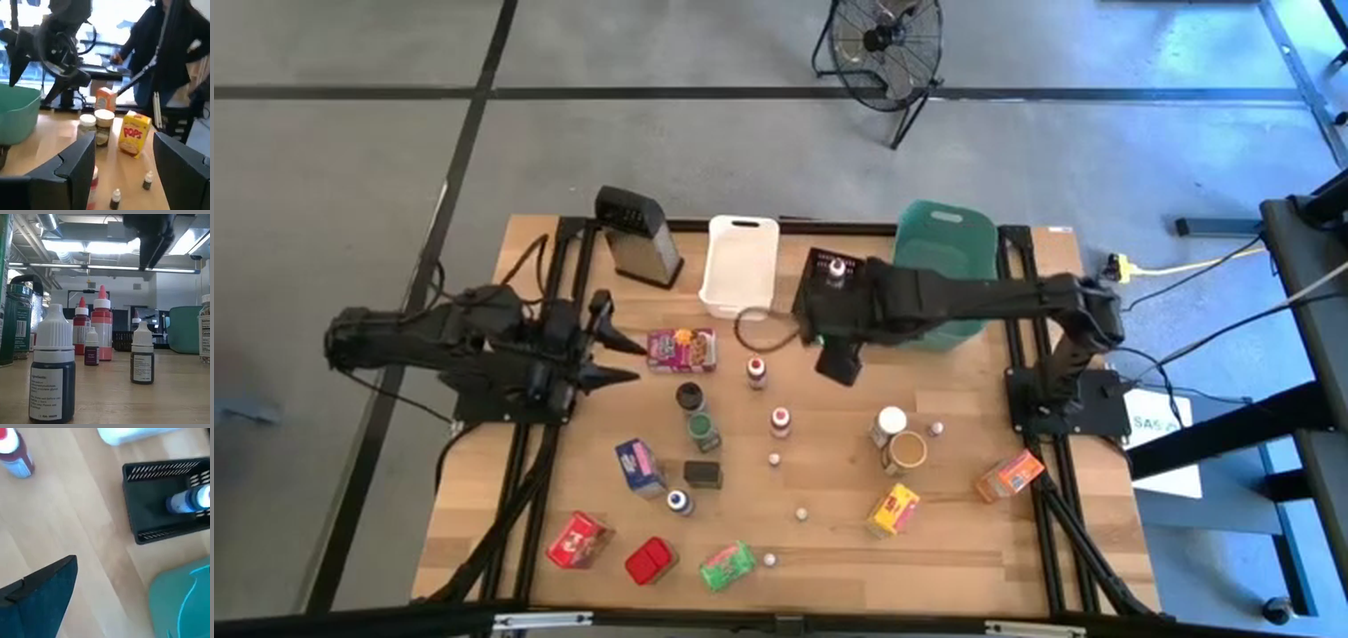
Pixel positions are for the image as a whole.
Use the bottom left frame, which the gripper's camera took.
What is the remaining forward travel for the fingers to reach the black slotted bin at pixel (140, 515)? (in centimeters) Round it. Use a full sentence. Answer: Ignoring sideways offset, the black slotted bin at pixel (140, 515) is ahead of the fingertips along the gripper's pointing direction by 21 centimeters.
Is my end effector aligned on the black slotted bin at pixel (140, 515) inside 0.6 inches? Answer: no
